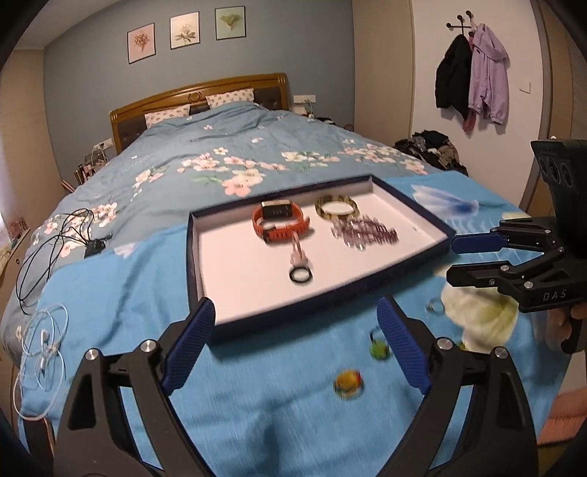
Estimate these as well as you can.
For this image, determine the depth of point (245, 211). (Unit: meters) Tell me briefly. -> The z-distance from the camera to point (245, 211) is 0.312 meters.
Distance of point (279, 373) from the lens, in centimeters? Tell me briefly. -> Measured from the camera, point (279, 373) is 14.9 centimeters away.
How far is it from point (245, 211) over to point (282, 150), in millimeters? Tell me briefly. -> The estimated distance from point (282, 150) to point (245, 211) is 702 millimeters.
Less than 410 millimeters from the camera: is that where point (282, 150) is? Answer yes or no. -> No
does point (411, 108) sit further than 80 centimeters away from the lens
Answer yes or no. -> Yes
